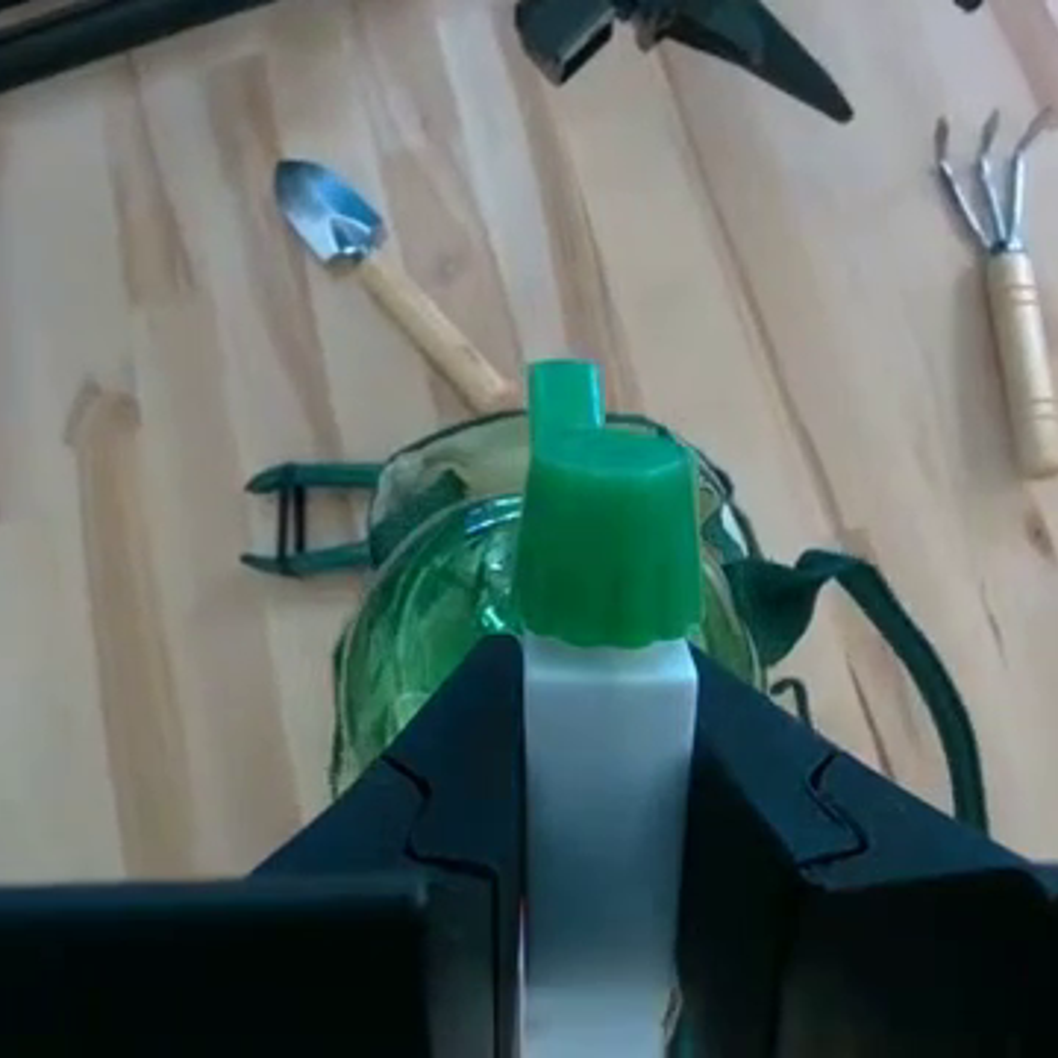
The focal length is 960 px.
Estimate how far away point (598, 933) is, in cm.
8.7
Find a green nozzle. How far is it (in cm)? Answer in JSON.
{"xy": [601, 545], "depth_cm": 8.3}
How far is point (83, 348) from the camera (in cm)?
45.0
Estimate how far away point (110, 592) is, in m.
0.415
